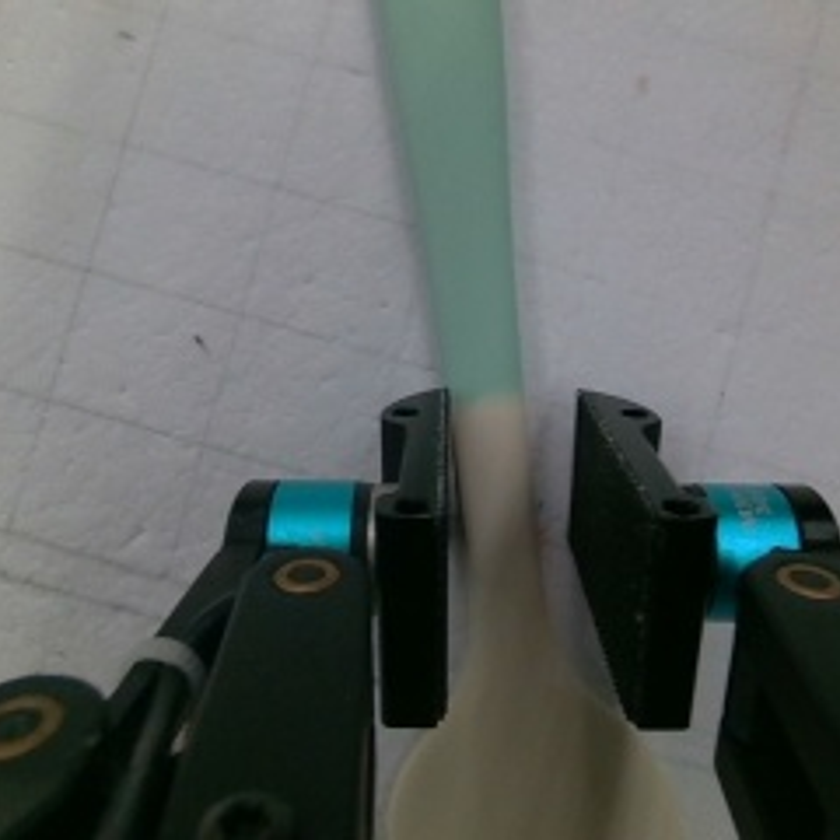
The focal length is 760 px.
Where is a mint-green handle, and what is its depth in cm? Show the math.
Location: (453, 180)
Edges: (417, 202), (510, 190)
Size in pixels = √((510 − 417)² + (202 − 190)²) = 94 px
Physical size ≈ 1.4 cm
Depth = focal length × physical size / size in pixels = 760 × 1.4 / 94 = 11.3 cm
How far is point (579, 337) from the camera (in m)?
0.112
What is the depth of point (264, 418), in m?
0.110
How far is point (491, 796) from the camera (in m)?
0.095
